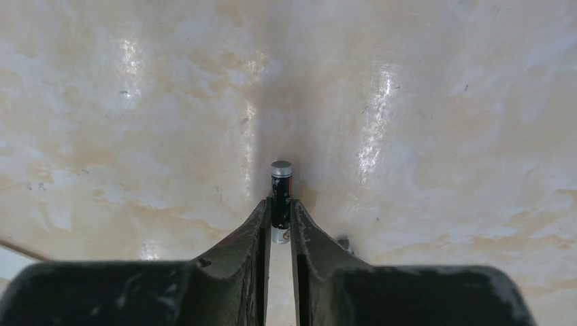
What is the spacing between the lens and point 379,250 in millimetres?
160

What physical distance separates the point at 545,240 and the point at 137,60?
8.67 inches

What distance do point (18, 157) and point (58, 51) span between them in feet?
0.207

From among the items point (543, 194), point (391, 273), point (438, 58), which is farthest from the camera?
point (543, 194)

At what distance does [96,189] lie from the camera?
154mm

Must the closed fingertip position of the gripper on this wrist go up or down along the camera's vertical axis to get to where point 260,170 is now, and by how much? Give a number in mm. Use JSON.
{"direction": "up", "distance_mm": 18}

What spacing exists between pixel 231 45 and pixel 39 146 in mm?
111

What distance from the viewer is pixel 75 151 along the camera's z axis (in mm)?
146

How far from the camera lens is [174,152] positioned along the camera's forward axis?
0.143 metres

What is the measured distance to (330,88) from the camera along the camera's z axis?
0.128m

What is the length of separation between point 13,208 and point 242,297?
17.9 cm

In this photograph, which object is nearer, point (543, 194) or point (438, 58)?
point (438, 58)

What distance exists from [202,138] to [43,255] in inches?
5.03

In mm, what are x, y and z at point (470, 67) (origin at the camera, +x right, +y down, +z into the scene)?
(76, -41, 122)

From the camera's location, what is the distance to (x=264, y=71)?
0.417ft

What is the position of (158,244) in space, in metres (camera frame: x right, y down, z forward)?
(-0.073, 0.045, 0.166)

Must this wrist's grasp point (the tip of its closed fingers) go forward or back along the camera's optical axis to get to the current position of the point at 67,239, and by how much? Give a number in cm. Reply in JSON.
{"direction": "forward", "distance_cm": 1.8}

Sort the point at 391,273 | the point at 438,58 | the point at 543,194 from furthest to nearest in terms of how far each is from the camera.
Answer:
the point at 543,194
the point at 438,58
the point at 391,273

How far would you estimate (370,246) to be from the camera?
0.159 m

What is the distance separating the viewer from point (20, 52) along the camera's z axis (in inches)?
5.05

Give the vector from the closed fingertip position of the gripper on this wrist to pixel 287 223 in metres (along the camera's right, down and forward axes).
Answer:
(0.003, 0.009, 0.000)

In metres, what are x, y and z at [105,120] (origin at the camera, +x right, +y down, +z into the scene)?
(-0.087, -0.021, 0.139)

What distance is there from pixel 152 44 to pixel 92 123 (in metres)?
0.050

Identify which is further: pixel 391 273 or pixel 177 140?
pixel 177 140

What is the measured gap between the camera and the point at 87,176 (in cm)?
15.1

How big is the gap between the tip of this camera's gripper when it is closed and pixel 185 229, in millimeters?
56

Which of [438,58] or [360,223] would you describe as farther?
[360,223]
